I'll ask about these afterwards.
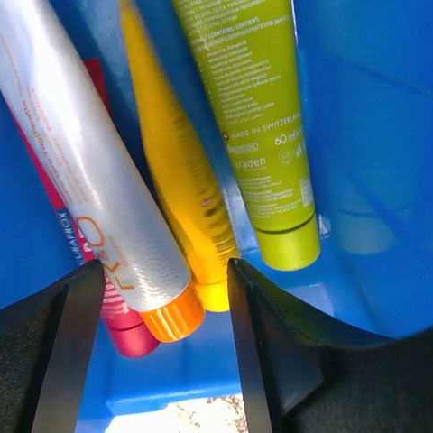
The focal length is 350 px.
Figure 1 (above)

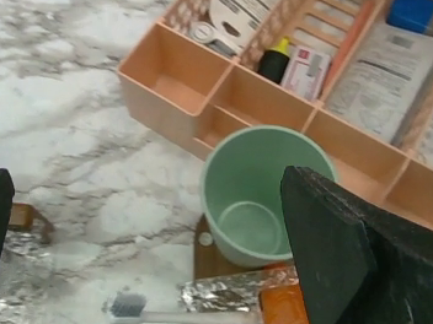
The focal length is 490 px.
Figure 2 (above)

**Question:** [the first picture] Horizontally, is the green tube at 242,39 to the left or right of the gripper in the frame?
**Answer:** Right.

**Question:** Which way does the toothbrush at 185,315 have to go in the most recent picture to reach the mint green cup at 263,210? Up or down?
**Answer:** Up.

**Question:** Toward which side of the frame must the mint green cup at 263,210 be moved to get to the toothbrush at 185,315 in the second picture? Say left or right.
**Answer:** Left.

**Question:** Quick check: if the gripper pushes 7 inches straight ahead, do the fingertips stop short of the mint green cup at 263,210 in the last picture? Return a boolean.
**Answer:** False

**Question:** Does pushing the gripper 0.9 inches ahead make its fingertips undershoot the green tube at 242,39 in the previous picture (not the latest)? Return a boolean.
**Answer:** True

